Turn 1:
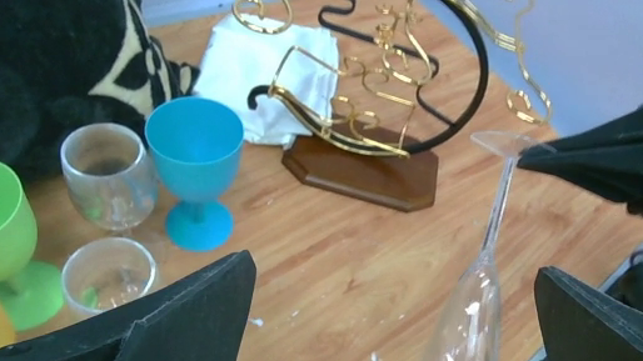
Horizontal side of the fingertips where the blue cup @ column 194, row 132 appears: left
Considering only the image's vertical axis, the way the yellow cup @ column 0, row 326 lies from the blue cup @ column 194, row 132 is down.
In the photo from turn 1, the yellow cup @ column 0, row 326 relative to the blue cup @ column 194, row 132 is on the left.
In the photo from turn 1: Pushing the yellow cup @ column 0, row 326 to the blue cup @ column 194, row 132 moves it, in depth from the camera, farther
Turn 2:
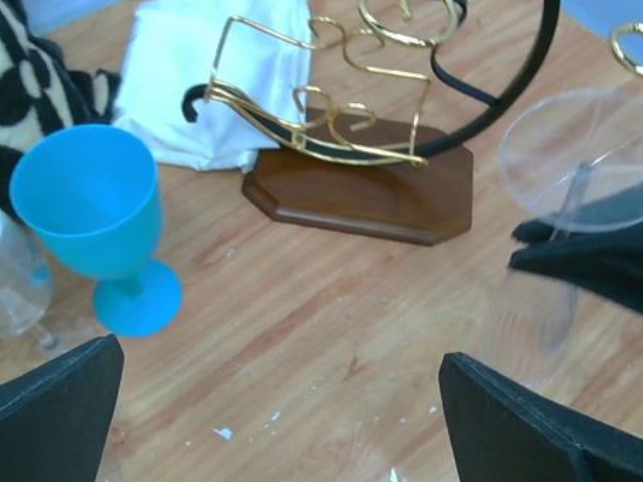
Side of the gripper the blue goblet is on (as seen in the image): left
